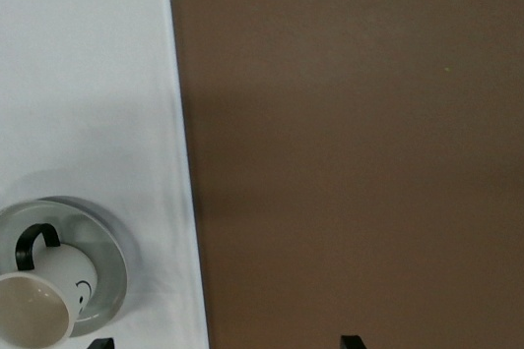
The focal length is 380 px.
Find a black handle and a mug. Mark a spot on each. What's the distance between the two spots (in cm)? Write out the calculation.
Black handle: at (41, 228), depth ≈ 41.4 cm
Mug: at (31, 306), depth ≈ 43.9 cm
Difference across the image ≈ 9.6 cm
Depth difference = 43.9 − 41.4 = 2.5 cm
Distance = √(difference across the image² + depth difference²) = √(9.6² + 2.5²) = 9.9 cm
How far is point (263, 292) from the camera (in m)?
0.479
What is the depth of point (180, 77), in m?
0.399
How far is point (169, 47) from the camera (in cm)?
39.0
